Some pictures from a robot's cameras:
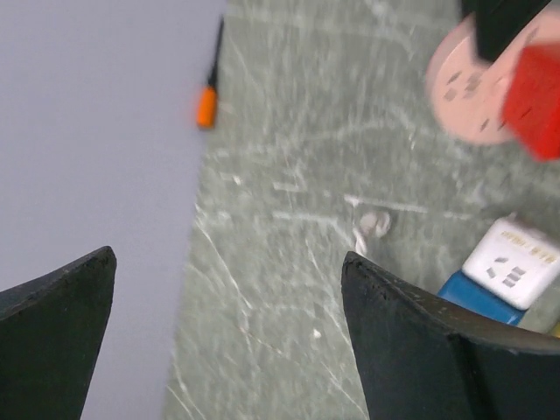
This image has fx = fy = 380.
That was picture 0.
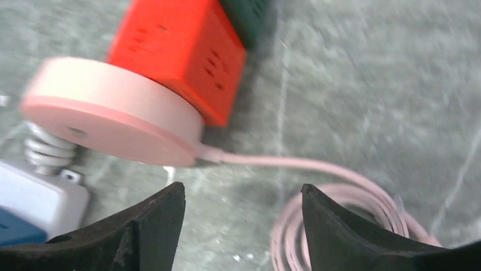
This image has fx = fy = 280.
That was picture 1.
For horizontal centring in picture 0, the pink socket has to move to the left.
